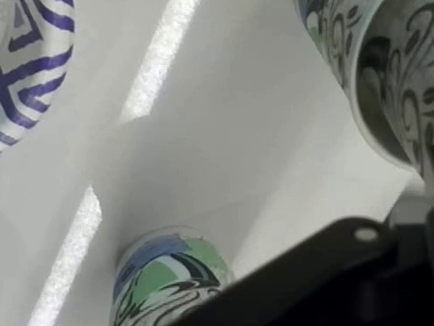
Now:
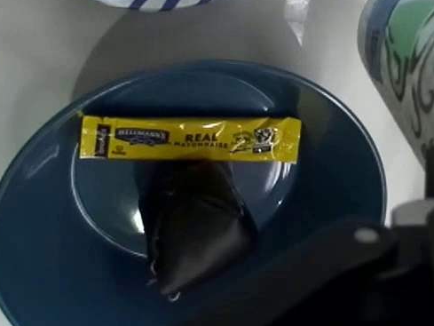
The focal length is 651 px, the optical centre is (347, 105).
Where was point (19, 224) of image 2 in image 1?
out of view
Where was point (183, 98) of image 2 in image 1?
out of view
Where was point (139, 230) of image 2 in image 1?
out of view
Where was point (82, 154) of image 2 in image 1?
out of view
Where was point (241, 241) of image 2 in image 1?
out of view
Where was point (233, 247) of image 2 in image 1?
out of view
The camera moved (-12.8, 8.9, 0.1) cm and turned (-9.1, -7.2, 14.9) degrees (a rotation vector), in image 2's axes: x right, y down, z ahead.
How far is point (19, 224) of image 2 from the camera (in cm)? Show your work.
In image 1: out of view, so can't triangulate
Depth by eye ≈ 28.0 cm
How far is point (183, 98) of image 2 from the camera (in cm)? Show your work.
In image 1: out of view, so can't triangulate
Depth by eye ≈ 32.4 cm
